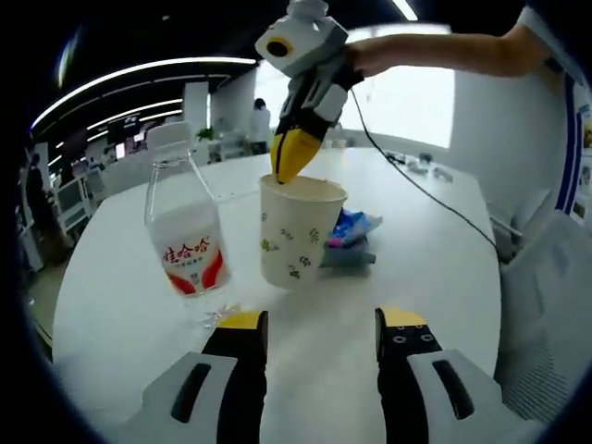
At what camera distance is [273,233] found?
14.9 cm

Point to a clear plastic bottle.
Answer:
[183, 222]

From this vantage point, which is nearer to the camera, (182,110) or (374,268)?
(374,268)

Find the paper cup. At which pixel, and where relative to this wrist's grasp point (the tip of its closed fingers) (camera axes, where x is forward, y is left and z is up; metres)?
(298,231), offset (0.019, 0.010, 0.048)

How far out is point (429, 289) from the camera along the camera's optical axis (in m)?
0.21

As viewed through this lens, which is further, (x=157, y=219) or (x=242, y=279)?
(x=242, y=279)

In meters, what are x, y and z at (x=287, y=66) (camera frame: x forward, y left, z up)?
(0.149, 0.030, 0.167)

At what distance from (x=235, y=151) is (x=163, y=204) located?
3.43 m

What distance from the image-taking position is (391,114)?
2092 millimetres

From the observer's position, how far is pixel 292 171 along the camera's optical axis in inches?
6.41

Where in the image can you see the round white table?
[435, 259]

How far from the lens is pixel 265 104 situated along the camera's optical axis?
2654 millimetres

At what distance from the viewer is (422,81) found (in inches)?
64.55

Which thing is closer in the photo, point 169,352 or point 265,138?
point 169,352

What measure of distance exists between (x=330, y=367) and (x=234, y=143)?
3.51m

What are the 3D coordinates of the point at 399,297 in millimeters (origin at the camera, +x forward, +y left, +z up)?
(206, -98, -81)

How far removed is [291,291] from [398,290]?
0.13 metres

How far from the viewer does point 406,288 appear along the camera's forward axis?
0.715ft

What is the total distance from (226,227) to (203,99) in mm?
5807

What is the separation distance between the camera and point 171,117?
3.81m
